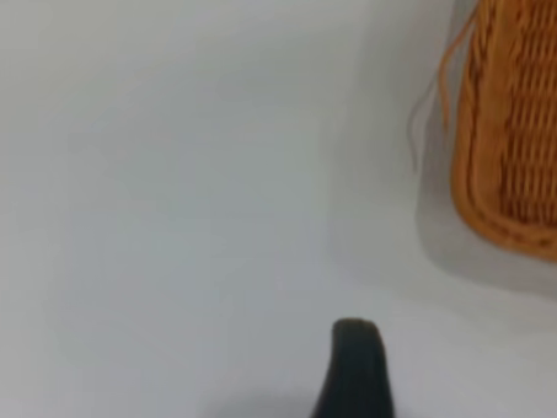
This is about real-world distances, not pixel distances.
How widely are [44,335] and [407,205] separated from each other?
0.253 meters

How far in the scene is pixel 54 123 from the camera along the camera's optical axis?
536 millimetres

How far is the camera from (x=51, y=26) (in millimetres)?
556

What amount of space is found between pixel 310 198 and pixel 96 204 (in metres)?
0.147

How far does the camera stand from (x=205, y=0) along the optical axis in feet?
1.810

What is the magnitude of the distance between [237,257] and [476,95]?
0.608 feet

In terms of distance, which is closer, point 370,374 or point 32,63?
point 370,374

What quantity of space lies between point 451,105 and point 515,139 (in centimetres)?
4.9

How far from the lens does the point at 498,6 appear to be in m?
0.435

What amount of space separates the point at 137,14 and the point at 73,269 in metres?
0.193

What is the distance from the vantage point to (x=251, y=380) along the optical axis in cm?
47.8

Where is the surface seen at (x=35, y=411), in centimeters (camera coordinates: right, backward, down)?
(-15.4, -48.4, 12.9)

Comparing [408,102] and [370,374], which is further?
[408,102]

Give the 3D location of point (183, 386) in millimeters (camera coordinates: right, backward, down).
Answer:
(-60, -481, 113)

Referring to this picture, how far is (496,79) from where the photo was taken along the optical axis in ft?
1.459

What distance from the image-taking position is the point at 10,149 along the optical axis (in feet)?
1.749

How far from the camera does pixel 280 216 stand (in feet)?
1.656

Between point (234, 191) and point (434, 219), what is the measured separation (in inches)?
5.33

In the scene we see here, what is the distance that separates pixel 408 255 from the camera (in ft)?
1.611

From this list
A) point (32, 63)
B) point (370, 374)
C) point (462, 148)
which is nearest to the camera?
point (370, 374)

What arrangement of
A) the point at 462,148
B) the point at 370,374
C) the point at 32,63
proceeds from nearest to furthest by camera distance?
the point at 370,374 → the point at 462,148 → the point at 32,63

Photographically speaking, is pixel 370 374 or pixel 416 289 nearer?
pixel 370 374

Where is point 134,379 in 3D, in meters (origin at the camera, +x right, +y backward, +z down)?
(-0.092, -0.484, 0.109)
